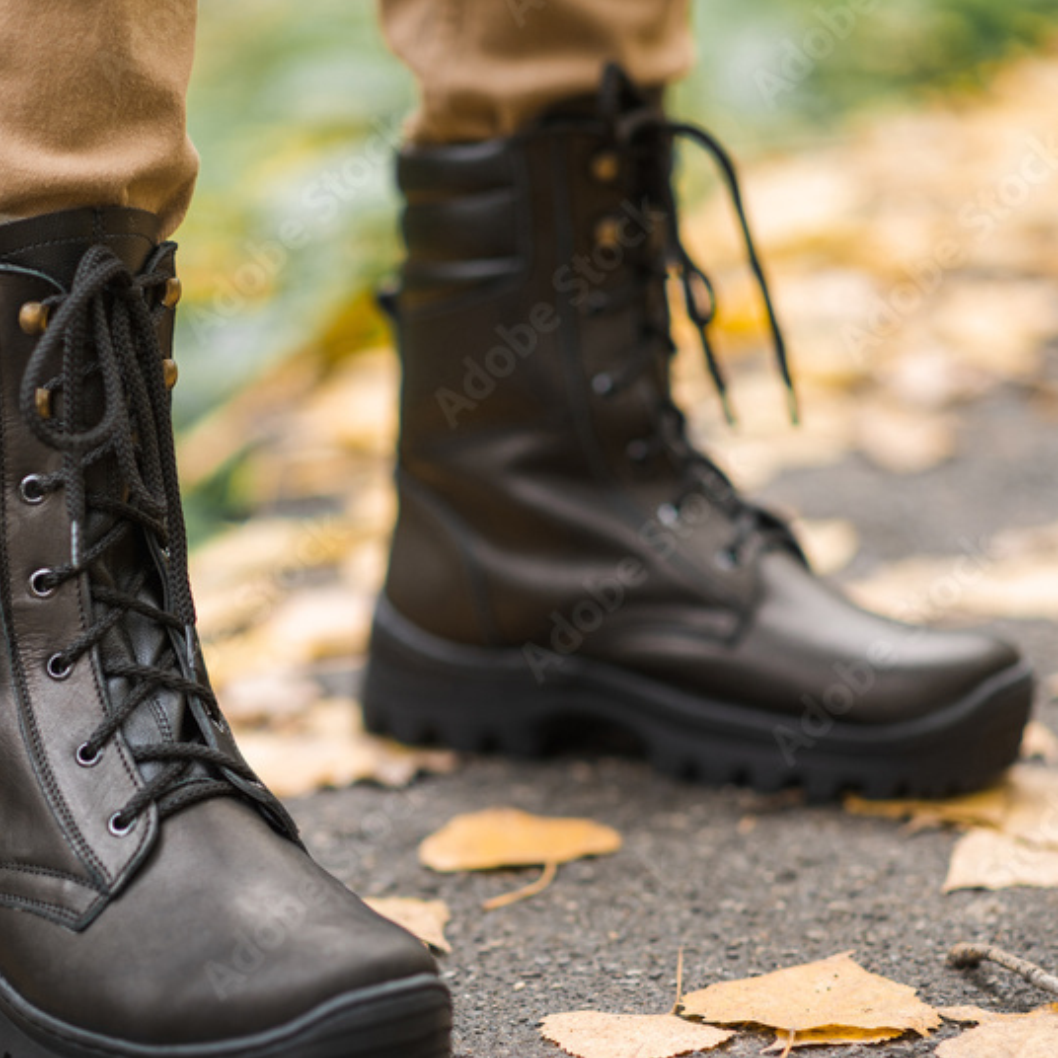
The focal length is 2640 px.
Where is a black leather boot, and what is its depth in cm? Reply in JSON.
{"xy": [89, 731], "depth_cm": 84.5}
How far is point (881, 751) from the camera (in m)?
1.06
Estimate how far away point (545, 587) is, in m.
1.11
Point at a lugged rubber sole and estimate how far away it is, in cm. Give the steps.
Position in the image: (681, 719)
Endpoints: (368, 683), (1013, 755)
Apparent size = sqrt((1013 - 368)**2 + (755 - 683)**2) = 649 px
True size ~ 27.3 cm
Depth = focal length * true size / apparent size = 2640 * 27.3 / 649 = 111.1 cm
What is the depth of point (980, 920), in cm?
95.8
